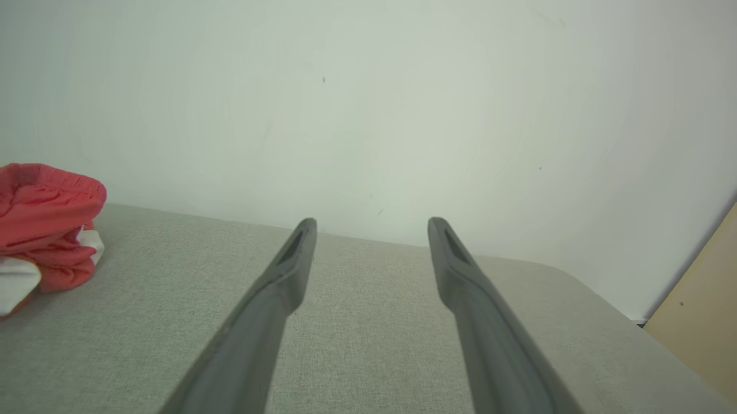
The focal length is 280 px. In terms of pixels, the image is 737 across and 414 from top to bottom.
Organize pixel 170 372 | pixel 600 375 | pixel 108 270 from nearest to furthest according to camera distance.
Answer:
pixel 170 372, pixel 108 270, pixel 600 375

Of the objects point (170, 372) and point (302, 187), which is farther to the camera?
point (302, 187)

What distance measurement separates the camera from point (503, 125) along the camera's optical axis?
63.8 centimetres

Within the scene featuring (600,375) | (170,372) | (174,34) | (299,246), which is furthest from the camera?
(174,34)

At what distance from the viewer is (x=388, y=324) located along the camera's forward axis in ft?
1.055

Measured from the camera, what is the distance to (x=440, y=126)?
24.07 inches

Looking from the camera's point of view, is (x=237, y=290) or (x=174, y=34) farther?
(x=174, y=34)

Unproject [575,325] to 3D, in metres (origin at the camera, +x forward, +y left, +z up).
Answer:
(0.432, -0.325, -0.166)

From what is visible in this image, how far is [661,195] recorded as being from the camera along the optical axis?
32.26 inches

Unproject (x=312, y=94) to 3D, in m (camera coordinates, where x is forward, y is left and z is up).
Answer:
(0.537, 0.112, 0.246)

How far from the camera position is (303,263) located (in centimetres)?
8.9

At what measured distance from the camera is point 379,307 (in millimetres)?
343

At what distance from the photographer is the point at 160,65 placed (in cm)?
46.9

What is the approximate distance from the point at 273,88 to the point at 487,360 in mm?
575

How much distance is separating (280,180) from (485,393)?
0.588m

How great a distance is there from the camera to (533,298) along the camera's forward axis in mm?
471

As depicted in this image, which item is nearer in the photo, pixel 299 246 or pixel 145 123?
pixel 299 246

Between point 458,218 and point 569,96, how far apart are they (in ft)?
1.251

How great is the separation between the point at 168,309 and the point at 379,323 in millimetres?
214

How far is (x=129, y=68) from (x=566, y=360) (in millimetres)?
816

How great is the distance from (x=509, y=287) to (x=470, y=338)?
0.476 meters

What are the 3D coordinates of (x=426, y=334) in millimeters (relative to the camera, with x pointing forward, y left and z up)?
(323, -65, -132)

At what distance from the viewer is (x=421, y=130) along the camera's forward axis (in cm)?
60.7
